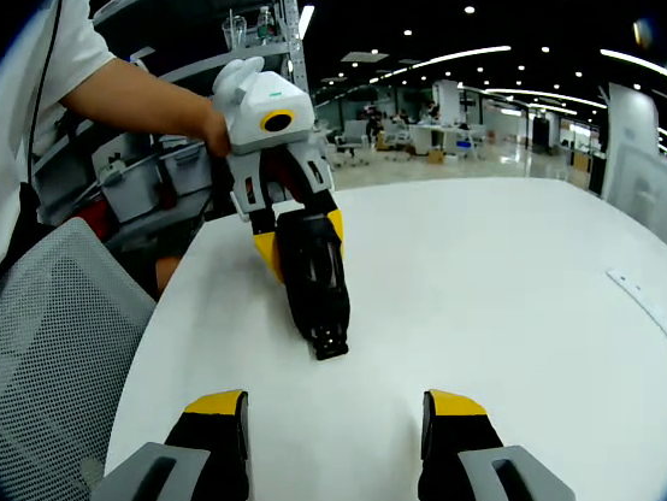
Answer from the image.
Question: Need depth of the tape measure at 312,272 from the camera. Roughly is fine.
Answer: 7 inches

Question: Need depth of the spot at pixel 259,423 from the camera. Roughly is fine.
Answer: 5 inches

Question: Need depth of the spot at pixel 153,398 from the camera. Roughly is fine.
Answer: 6 inches

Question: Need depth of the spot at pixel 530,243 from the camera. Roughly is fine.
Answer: 12 inches

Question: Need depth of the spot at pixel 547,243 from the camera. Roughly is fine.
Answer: 11 inches

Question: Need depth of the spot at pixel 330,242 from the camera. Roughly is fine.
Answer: 8 inches

